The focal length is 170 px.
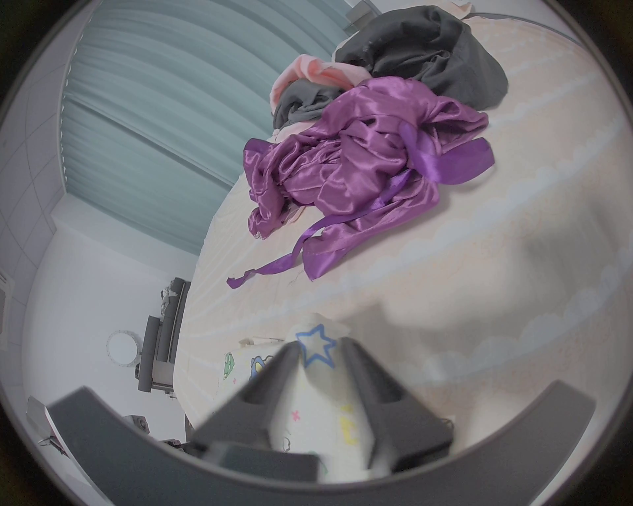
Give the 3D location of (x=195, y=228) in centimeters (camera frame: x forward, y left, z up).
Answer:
(196.2, 159.5, 33.2)

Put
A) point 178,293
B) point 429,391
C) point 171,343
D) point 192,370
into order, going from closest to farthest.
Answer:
point 429,391 → point 192,370 → point 171,343 → point 178,293

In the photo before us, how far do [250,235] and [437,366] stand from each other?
0.397 meters

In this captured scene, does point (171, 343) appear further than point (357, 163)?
Yes

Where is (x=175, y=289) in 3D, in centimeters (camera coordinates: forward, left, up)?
(200.9, 202.5, -51.6)

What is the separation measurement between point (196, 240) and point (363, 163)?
2701mm

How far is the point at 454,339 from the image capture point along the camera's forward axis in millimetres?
74

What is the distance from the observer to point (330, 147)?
157 mm

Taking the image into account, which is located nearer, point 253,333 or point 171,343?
point 253,333

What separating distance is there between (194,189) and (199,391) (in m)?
1.841

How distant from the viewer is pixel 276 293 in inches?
8.52

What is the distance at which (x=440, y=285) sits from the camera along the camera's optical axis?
0.091 metres

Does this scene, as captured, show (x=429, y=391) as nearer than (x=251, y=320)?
Yes

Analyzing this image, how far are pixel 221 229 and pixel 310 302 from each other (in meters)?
0.798

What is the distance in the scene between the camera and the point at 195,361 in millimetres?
418

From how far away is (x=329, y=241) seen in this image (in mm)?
141

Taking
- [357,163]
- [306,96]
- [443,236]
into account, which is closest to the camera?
[443,236]

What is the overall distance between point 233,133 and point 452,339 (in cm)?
165.7

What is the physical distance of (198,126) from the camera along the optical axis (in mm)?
1011

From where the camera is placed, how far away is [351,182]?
128 mm

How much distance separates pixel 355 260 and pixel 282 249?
134 mm

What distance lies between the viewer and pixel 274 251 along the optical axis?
266 mm

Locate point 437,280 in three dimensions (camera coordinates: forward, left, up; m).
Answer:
(0.094, -0.077, -0.017)
